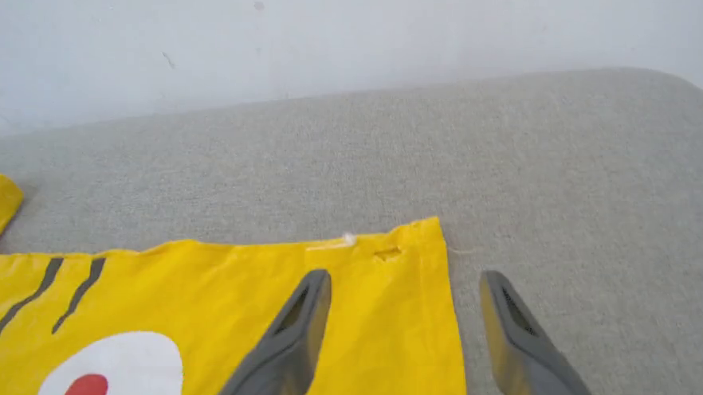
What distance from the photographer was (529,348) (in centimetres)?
7.1

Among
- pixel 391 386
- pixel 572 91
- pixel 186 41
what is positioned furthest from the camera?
pixel 186 41

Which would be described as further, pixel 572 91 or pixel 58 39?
pixel 58 39

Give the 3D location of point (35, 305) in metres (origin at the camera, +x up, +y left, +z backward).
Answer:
(-0.064, 0.186, -0.248)

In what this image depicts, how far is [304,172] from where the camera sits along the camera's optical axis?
0.301 metres

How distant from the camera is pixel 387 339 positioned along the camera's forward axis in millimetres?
193

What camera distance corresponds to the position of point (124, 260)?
261 millimetres

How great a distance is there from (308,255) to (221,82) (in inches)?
13.66

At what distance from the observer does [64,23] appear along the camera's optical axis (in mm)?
463

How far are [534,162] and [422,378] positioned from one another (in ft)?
0.581

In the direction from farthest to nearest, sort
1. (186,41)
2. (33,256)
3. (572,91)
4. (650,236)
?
(186,41)
(572,91)
(33,256)
(650,236)

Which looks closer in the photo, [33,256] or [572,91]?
[33,256]

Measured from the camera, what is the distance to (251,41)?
0.470 m

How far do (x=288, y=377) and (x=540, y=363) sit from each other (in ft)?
0.164

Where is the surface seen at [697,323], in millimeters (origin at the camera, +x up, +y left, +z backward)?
(-67, -183, -179)

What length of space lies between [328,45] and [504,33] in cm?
20.2

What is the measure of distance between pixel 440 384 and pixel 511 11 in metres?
0.407

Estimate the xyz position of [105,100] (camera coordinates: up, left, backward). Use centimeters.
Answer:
(11.9, 30.4, -53.7)

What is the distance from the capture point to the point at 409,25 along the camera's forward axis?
0.447 metres

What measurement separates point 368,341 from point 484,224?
0.104m

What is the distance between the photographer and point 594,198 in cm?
24.3

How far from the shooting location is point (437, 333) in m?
0.195

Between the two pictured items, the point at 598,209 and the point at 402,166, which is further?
the point at 402,166
